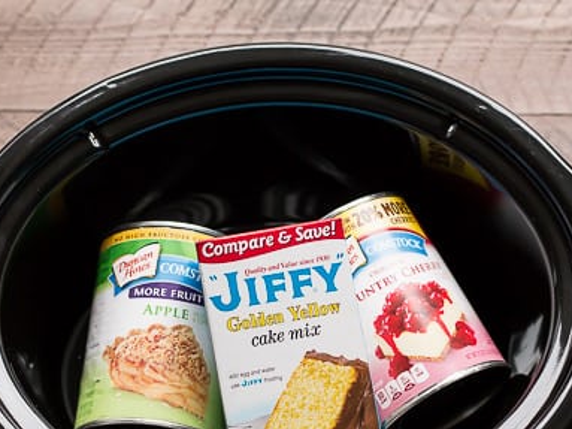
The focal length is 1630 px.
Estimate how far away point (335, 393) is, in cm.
77.2
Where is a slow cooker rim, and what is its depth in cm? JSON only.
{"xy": [21, 162], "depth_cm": 78.6}
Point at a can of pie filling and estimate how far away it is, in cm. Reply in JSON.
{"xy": [150, 356], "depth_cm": 79.3}
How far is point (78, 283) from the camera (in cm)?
88.1
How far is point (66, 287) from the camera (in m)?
0.872
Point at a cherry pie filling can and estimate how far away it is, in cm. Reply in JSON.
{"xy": [412, 319], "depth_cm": 79.5}
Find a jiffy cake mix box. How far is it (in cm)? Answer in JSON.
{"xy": [290, 363], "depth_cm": 78.2}
